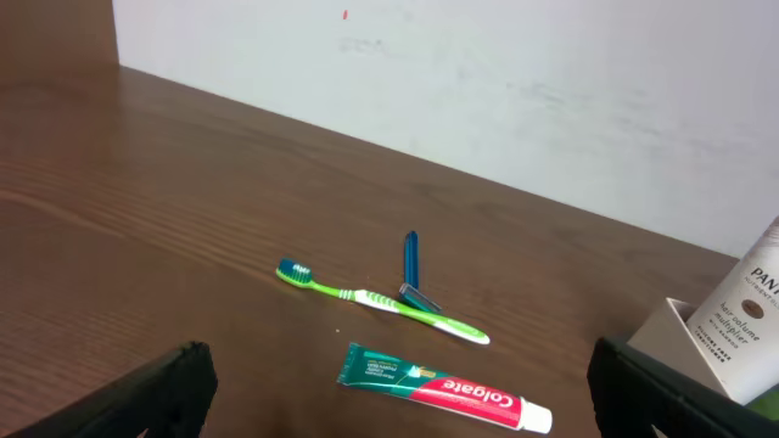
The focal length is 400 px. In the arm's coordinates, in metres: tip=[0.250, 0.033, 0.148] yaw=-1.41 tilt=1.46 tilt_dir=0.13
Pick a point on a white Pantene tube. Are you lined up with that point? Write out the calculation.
White Pantene tube: at (734, 321)
Where the gripper would land if it went straight down: below the image
Gap right in the image ≈ 0.231 m
Gap up in the image ≈ 0.107 m
Image right, in the arm's axes = (cos(yaw), sin(yaw)) = (cos(-1.41), sin(-1.41)) = (0.160, -0.987)
Image up, in the arm's axes = (-sin(yaw), cos(yaw)) = (0.987, 0.160)
Move = gap right × image right + gap up × image up = 0.231 × (0.160, -0.987) + 0.107 × (0.987, 0.160) = (0.143, -0.211) m
Goal = tip + move = (0.250, 0.033) + (0.143, -0.211) = (0.393, -0.178) m
Length of the move = √(0.143² + (-0.211)²) = 0.255 m
Lined up (within 0.02 m)? 0.255 ≥ 0.02, so no
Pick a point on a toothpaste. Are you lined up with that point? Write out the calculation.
Toothpaste: at (374, 371)
Where the gripper would land if it went straight down: below the image
Gap right in the image ≈ 0.029 m
Gap up in the image ≈ 0.109 m
Image right, in the arm's axes = (cos(yaw), sin(yaw)) = (cos(-1.41), sin(-1.41)) = (0.160, -0.987)
Image up, in the arm's axes = (-sin(yaw), cos(yaw)) = (0.987, 0.160)
Move = gap right × image right + gap up × image up = 0.029 × (0.160, -0.987) + 0.109 × (0.987, 0.160) = (0.112, -0.011) m
Goal = tip + move = (0.250, 0.033) + (0.112, -0.011) = (0.362, 0.022) m
Length of the move = √(0.112² + (-0.011)²) = 0.113 m
Lined up (within 0.02 m)? 0.113 ≥ 0.02, so no
